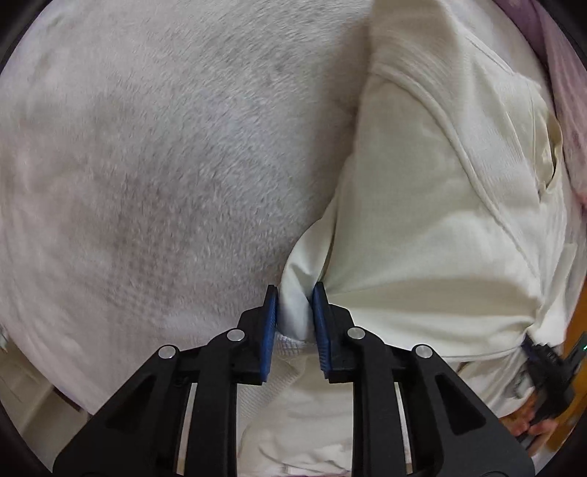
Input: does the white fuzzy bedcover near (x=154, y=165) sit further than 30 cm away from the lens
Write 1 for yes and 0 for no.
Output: 0
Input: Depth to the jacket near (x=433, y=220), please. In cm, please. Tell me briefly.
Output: Estimated at 11.4 cm.
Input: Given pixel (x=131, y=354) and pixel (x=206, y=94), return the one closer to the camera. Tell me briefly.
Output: Closer: pixel (x=206, y=94)
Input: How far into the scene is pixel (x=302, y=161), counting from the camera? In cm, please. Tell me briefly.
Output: I'd say 12.2 cm.
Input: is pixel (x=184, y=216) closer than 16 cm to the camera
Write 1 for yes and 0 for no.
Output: 1
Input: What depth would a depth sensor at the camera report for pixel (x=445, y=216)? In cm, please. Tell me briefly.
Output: The depth is 11.4 cm.
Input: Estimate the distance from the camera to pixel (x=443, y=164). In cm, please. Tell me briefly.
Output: About 10.5 cm from the camera.
